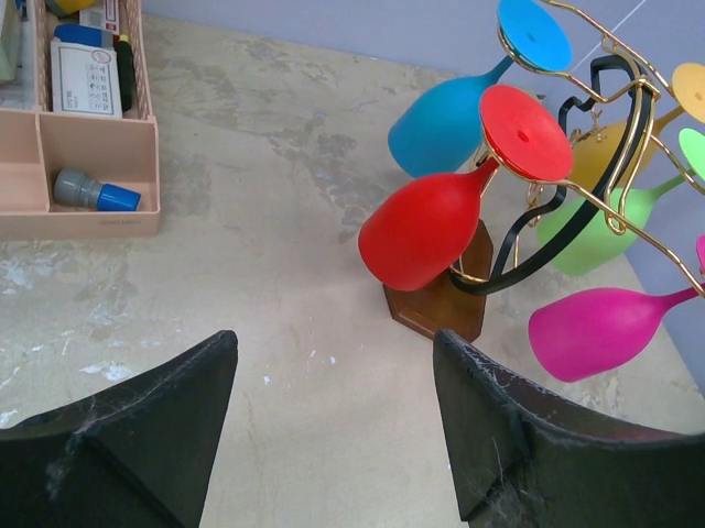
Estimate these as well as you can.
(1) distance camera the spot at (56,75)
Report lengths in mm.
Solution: approximately 393 millimeters
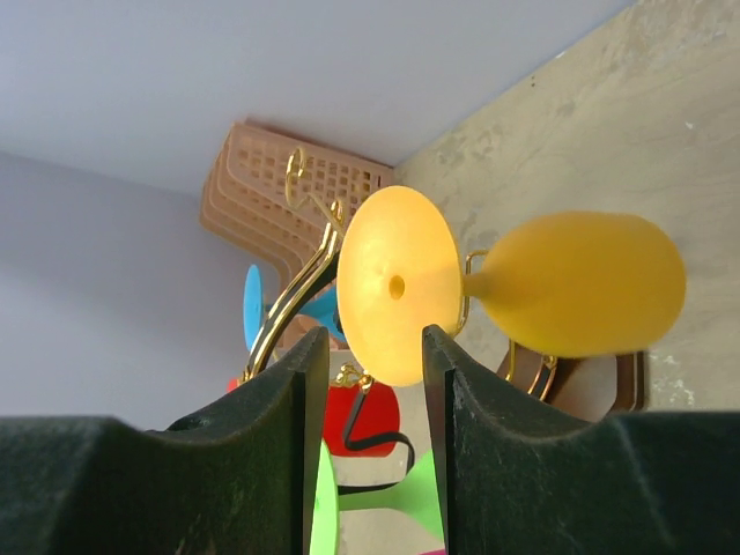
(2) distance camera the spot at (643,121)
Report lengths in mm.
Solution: approximately 387 millimeters
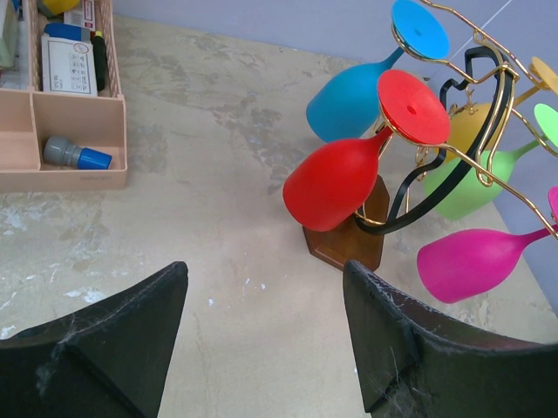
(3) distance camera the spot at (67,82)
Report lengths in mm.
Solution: approximately 398 millimeters
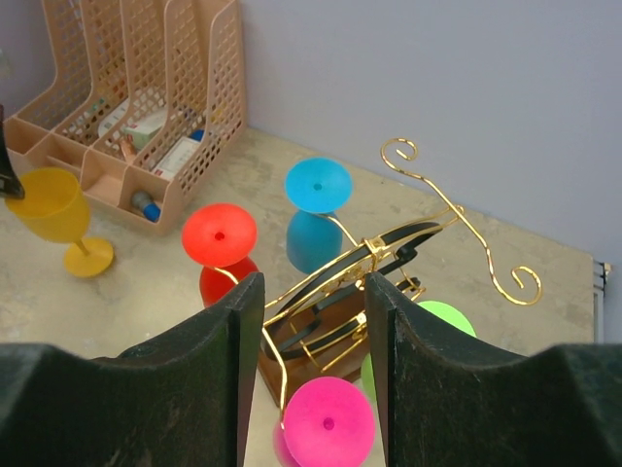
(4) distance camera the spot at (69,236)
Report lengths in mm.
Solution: approximately 518 millimeters
